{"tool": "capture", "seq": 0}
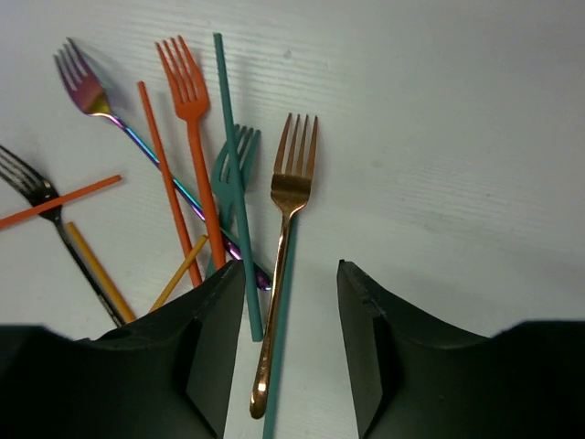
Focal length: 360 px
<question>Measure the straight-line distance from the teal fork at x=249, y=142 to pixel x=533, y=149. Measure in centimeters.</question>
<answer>16 cm.</answer>
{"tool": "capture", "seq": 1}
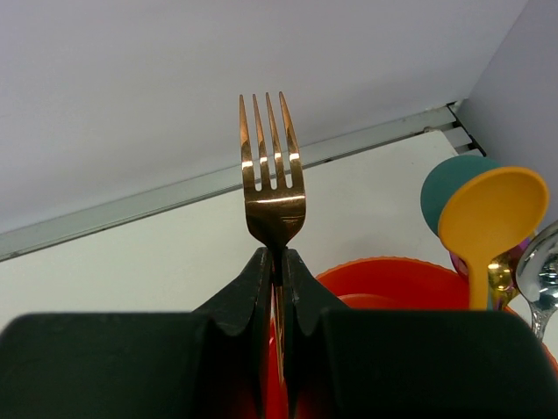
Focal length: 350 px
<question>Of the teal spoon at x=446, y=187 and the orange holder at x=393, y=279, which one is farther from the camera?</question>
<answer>The orange holder.</answer>
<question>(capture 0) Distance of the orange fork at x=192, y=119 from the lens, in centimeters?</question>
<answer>22 cm.</answer>
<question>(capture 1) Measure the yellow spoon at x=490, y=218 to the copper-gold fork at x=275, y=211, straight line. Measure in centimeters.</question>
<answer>8 cm.</answer>
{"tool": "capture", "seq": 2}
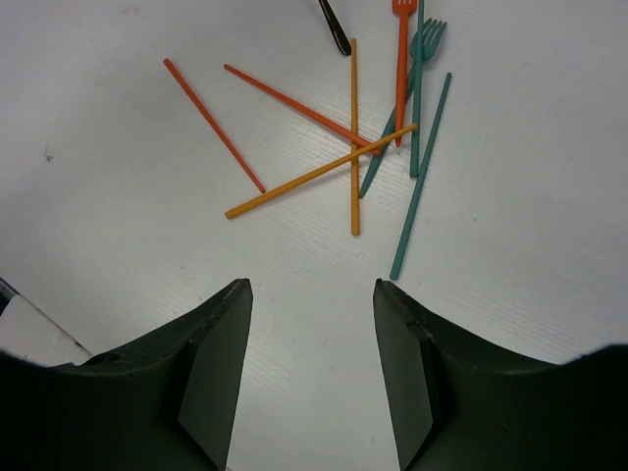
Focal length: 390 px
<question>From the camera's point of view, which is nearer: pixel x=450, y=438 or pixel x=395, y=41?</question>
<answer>Pixel x=450, y=438.</answer>
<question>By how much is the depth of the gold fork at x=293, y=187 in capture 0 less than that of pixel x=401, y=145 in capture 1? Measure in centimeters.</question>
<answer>11 cm.</answer>
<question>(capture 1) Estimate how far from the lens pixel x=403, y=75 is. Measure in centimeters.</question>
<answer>30 cm.</answer>
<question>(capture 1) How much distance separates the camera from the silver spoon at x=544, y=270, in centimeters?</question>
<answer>13 cm.</answer>
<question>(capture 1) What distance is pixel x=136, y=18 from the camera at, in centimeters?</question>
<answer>18 cm.</answer>
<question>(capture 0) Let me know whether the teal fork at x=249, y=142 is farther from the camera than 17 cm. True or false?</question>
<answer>True.</answer>
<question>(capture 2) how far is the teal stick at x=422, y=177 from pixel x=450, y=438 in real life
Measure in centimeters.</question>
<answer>28 cm.</answer>
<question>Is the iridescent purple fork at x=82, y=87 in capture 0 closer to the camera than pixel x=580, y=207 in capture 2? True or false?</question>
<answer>True.</answer>
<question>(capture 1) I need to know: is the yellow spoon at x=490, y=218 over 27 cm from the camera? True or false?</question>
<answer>False.</answer>
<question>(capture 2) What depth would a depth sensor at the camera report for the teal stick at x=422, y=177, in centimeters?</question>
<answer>33 cm.</answer>
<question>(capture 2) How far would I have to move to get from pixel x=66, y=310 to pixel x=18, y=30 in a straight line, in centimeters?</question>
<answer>35 cm.</answer>
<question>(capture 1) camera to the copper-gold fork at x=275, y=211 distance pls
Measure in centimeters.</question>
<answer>13 cm.</answer>
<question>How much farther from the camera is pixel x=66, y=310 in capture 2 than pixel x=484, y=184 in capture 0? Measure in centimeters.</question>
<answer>18 cm.</answer>
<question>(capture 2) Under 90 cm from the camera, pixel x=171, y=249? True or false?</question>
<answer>True.</answer>
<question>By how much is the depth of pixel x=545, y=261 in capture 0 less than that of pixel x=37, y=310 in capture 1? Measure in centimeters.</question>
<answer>4 cm.</answer>
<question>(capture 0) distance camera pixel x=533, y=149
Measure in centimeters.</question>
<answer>20 cm.</answer>
